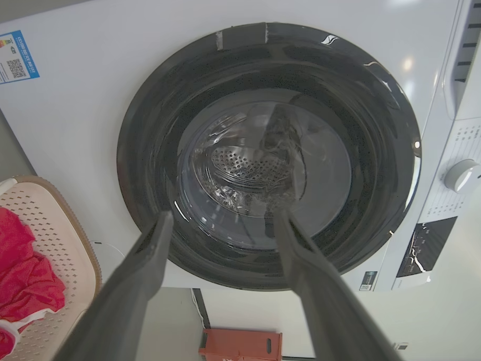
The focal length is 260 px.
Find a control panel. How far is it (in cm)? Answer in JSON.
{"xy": [427, 245], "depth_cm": 49.0}
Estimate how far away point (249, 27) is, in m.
0.313
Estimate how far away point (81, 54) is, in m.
0.378
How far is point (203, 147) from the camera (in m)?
0.454
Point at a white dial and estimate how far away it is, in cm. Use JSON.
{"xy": [463, 176], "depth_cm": 39.7}
